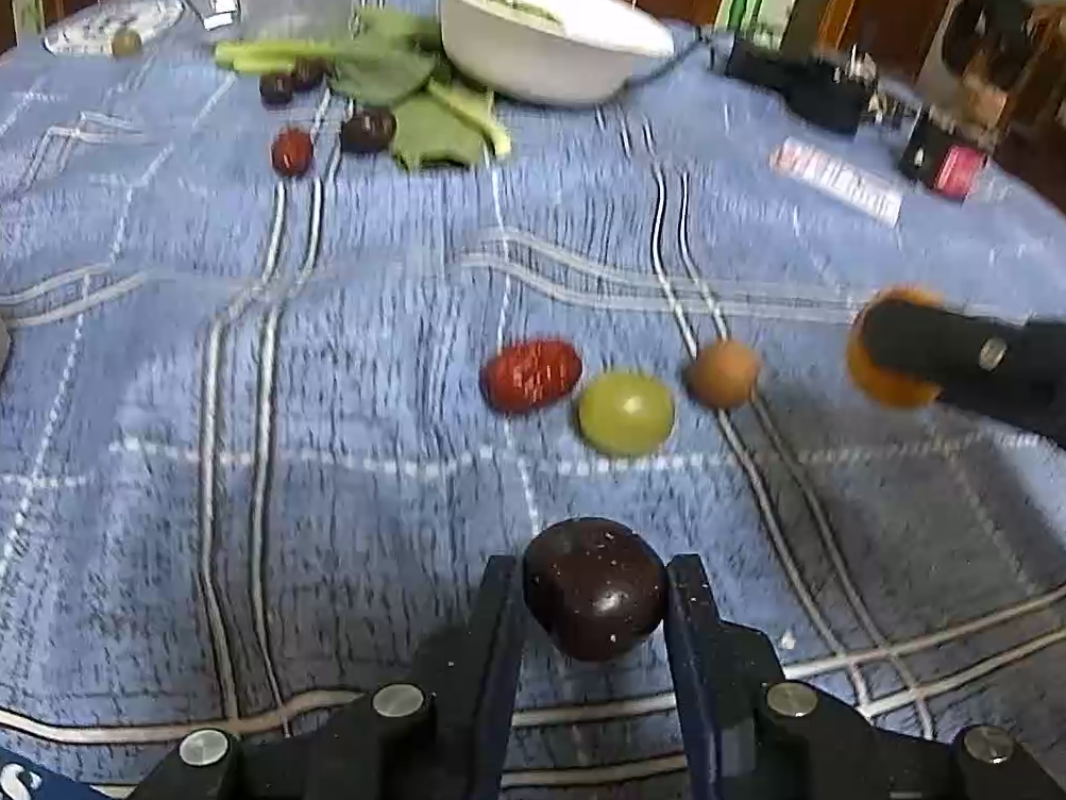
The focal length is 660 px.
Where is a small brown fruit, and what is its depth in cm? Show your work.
Position in the image: (722, 375)
Edge pixels: (682, 375), (759, 375)
Span in the image = 759 − 682 = 77 px
Actual span ≈ 2.4 cm
Depth = focal length × actual span ÷ span in the image = 660 × 2.4 ÷ 77 = 20.6 cm
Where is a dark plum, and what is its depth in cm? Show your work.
Position in the image: (594, 587)
Edge pixels: (548, 527), (641, 642)
Span in the image = √((641 − 548)² + (642 − 527)²) = 148 px
Actual span ≈ 2.7 cm
Depth = focal length × actual span ÷ span in the image = 660 × 2.7 ÷ 148 = 12.0 cm
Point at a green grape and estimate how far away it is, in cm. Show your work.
Position in the image: (626, 414)
Edge pixels: (570, 413), (677, 413)
Span in the image = 677 − 570 = 107 px
Actual span ≈ 2.9 cm
Depth = focal length × actual span ÷ span in the image = 660 × 2.9 ÷ 107 = 17.9 cm
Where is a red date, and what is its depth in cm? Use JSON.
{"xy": [291, 151], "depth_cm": 24.5}
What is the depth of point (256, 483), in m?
0.145
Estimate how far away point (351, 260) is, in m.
0.210
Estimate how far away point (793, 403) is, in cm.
21.4
